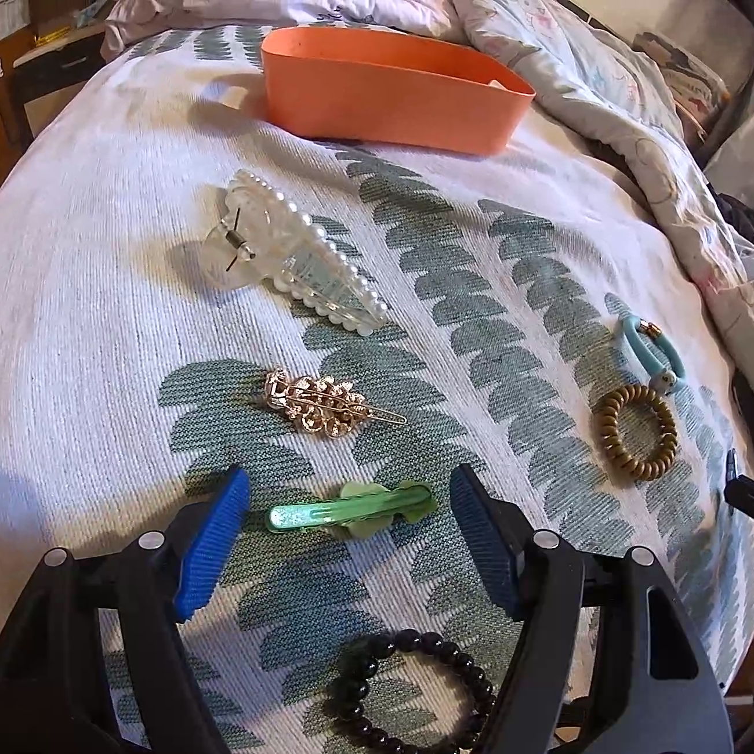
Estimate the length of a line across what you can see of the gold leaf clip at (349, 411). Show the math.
Actual size ~ 5.3 cm
Endpoints: (263, 392), (401, 423)
Size in pixels = sqrt((401 - 263)**2 + (423 - 392)**2) = 141 px
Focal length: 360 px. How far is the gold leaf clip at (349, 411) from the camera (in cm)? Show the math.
Distance = focal length * actual size / size in pixels = 360 * 5.3 / 141 = 13.5 cm
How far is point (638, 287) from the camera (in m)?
0.210
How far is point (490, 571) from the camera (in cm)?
7.7
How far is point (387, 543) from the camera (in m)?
0.116
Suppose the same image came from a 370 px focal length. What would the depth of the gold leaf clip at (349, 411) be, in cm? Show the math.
Distance = focal length * actual size / size in pixels = 370 * 5.3 / 141 = 13.9 cm
